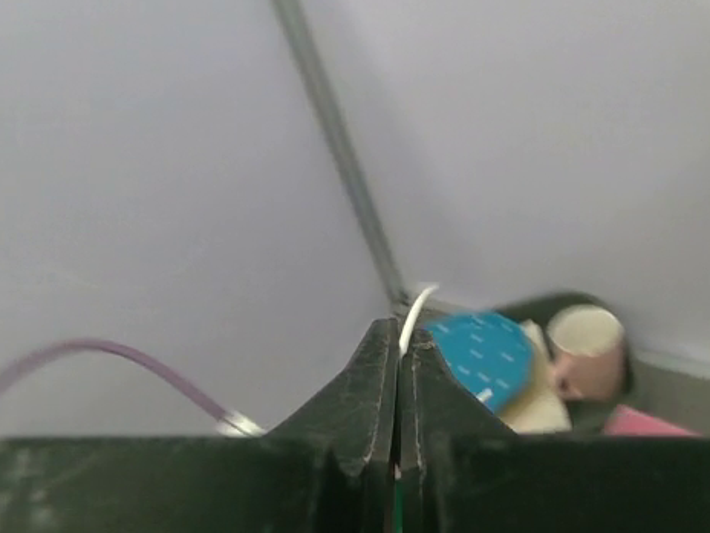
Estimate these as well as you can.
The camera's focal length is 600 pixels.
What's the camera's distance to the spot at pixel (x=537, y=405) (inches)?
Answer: 29.5in
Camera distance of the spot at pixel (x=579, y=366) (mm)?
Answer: 708mm
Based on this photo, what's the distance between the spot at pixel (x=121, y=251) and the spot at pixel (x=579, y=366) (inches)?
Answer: 22.9in
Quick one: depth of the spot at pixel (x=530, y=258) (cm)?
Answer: 87.4cm
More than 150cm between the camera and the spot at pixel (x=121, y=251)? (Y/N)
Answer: N
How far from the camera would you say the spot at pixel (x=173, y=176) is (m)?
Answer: 0.802m
